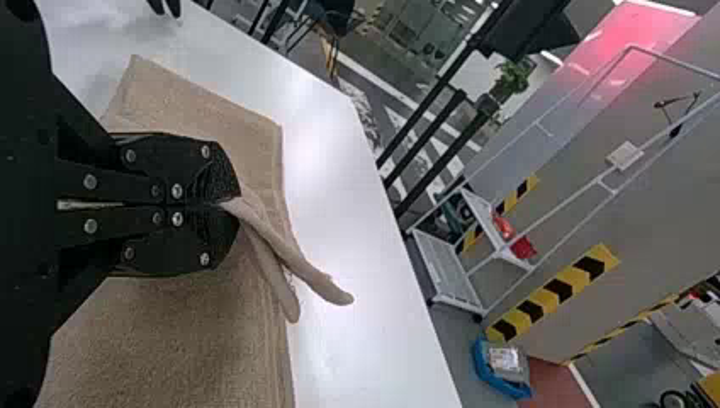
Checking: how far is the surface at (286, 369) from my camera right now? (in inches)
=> 10.2 inches
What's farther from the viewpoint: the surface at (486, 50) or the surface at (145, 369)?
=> the surface at (486, 50)
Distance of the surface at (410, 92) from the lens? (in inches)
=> 270.8 inches
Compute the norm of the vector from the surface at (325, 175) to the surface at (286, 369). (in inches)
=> 12.5 inches
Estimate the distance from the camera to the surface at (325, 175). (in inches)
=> 21.0 inches
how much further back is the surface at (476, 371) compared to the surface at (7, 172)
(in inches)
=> 68.2 inches
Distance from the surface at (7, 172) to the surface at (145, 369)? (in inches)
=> 6.5 inches
